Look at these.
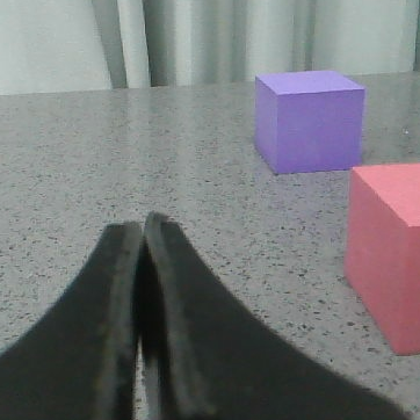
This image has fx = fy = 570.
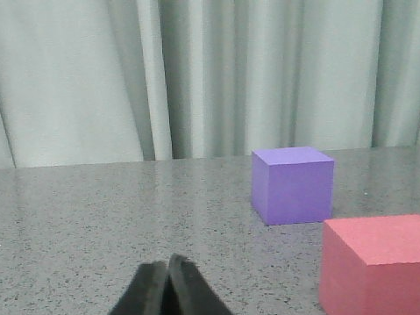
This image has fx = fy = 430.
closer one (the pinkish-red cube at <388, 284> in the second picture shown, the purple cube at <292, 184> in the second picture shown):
The pinkish-red cube.
